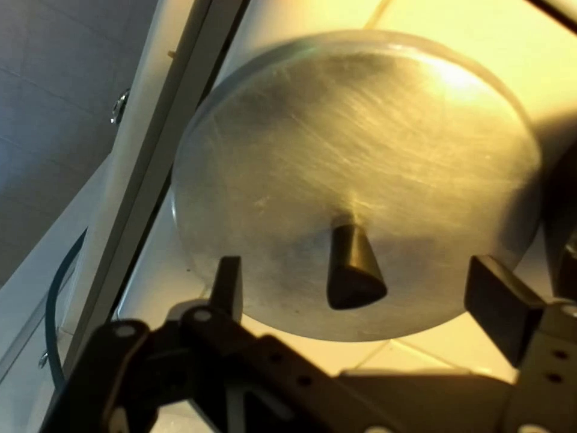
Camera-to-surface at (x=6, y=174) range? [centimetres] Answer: I'd estimate 141.3 cm.
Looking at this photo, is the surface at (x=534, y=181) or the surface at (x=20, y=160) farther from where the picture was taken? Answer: My answer is the surface at (x=20, y=160).
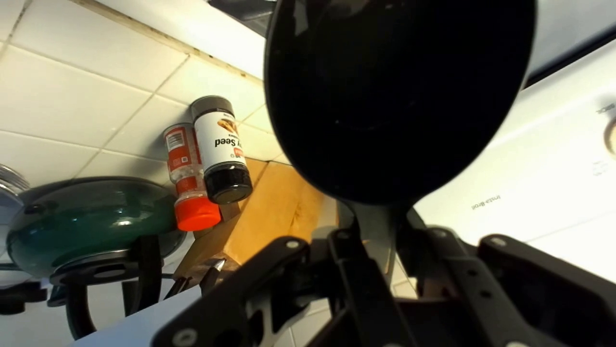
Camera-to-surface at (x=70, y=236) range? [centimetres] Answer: I'd estimate 39.7 cm.
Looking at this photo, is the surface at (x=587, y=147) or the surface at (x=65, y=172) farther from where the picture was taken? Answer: My answer is the surface at (x=65, y=172).
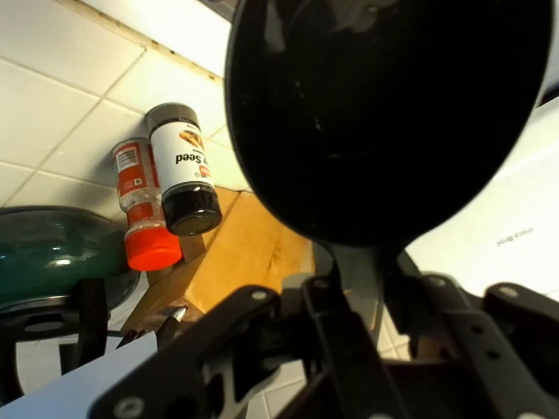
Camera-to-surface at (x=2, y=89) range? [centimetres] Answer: I'd estimate 30.9 cm.
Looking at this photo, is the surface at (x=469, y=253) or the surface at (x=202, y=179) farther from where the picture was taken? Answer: My answer is the surface at (x=469, y=253).
